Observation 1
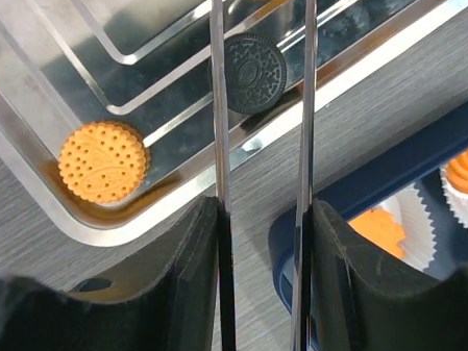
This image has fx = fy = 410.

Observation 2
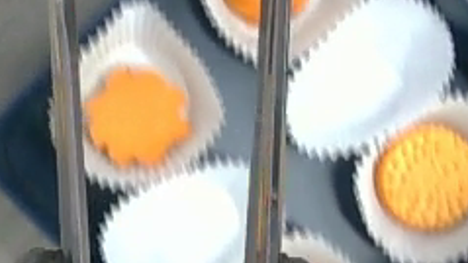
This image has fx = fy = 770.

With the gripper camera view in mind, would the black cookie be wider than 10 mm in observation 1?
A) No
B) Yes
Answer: B
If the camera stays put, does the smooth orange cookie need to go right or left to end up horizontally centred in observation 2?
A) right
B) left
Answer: B
